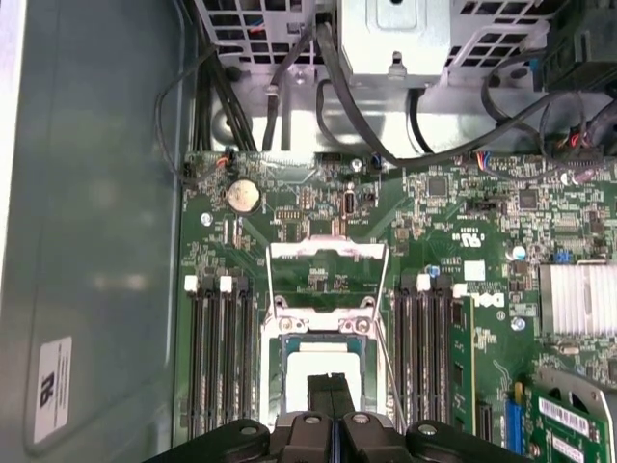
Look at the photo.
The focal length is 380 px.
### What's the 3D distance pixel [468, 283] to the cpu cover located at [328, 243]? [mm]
about 91 millimetres

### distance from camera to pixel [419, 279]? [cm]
about 21.9 centimetres

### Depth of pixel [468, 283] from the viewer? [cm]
about 23.7 centimetres

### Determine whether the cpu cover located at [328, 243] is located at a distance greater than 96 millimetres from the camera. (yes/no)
yes

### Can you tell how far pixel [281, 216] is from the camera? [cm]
about 24.1 centimetres

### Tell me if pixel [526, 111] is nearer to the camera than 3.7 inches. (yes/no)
no

